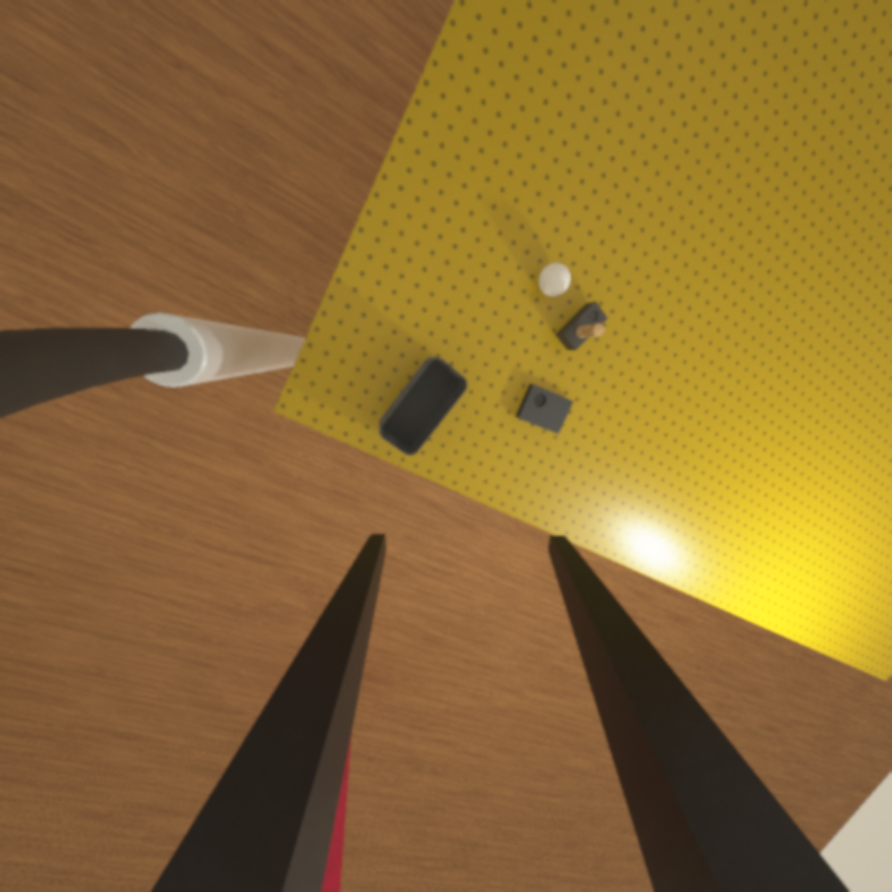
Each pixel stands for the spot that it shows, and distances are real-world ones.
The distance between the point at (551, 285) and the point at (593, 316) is 8.6 cm.
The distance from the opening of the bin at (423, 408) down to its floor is 5.0 cm.
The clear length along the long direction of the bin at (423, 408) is 13.2 cm.
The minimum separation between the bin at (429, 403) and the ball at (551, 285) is 16.9 cm.
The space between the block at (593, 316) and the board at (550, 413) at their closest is 6.9 cm.
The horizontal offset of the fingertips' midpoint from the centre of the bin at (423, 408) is 2.2 cm.
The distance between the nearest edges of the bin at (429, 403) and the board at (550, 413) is 10.5 cm.
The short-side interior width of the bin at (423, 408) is 6.1 cm.
